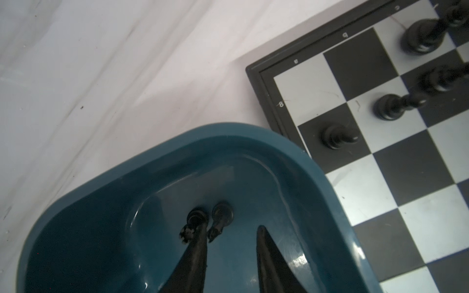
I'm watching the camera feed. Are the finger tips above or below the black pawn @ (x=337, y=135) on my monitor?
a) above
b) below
b)

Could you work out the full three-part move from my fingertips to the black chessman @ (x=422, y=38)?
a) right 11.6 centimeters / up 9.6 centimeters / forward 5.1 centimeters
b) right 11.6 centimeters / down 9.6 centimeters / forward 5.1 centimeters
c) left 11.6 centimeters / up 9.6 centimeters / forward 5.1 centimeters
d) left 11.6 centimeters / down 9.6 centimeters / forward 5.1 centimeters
a)

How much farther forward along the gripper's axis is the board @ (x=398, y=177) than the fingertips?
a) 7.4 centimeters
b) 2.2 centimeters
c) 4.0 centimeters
b)

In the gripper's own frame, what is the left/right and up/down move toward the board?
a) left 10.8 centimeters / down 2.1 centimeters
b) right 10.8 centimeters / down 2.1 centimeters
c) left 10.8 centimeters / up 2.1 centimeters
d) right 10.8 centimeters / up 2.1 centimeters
d)

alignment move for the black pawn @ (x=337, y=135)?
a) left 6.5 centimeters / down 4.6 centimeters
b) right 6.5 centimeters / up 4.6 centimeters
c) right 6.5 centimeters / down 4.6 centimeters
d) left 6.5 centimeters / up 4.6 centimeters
b)

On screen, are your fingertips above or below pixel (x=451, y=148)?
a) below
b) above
a)

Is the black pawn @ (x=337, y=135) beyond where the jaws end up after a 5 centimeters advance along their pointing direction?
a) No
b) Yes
a)

